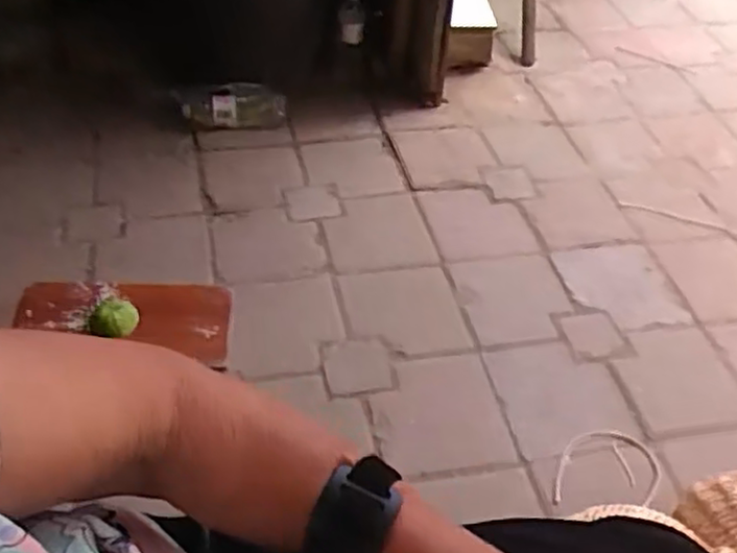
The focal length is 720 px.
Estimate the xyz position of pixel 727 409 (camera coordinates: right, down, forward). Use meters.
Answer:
(0.562, 0.208, 1.134)

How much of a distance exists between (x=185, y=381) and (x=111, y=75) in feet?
4.601

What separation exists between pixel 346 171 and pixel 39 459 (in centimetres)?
127.1

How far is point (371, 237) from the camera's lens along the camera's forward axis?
136.8 centimetres

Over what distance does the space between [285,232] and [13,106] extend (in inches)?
26.68

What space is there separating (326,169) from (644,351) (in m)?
0.740

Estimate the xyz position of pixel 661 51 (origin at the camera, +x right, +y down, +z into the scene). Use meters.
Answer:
(0.806, -0.619, 1.992)

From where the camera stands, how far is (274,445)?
13.93 inches

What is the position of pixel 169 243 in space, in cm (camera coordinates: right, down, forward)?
(-36.6, -6.1, 133.2)

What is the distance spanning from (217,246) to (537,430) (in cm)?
65.2

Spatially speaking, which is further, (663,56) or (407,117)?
(663,56)

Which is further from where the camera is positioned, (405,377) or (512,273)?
(512,273)

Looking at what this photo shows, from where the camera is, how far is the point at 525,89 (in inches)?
71.00

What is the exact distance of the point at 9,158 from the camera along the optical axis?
1.430 m

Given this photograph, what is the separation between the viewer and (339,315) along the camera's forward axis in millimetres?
1208

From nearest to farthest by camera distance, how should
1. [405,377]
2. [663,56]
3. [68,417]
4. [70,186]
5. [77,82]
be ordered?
[68,417]
[405,377]
[70,186]
[77,82]
[663,56]

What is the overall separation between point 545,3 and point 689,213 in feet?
3.271

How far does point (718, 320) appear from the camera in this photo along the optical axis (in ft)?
4.195

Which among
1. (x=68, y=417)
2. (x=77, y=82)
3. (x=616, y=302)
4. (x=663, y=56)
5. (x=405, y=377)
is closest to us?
(x=68, y=417)

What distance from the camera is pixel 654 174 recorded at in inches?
62.83

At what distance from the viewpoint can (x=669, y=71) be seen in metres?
1.898

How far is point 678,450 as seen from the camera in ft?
3.595

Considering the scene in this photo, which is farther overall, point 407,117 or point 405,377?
point 407,117
